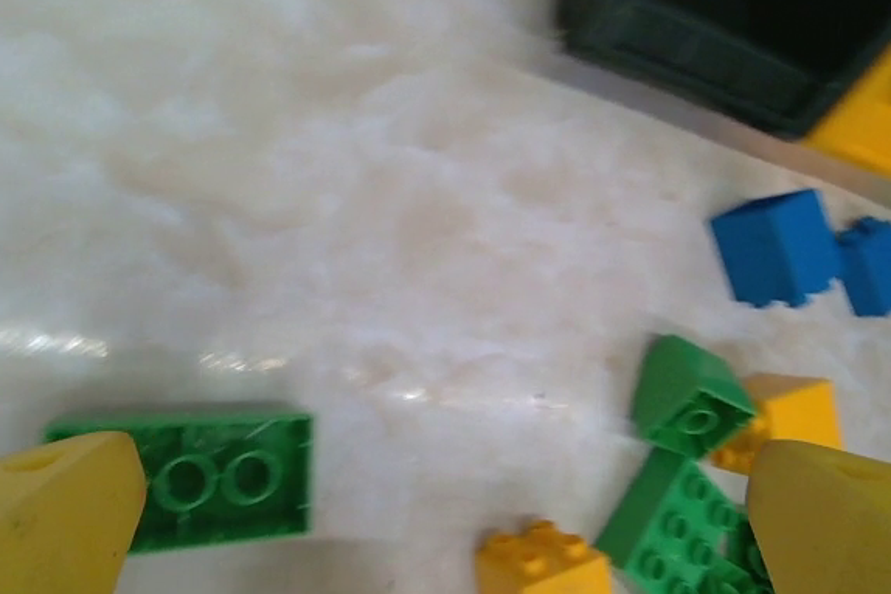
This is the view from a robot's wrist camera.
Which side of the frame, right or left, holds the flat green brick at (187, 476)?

left

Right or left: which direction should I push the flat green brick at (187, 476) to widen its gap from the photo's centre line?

left

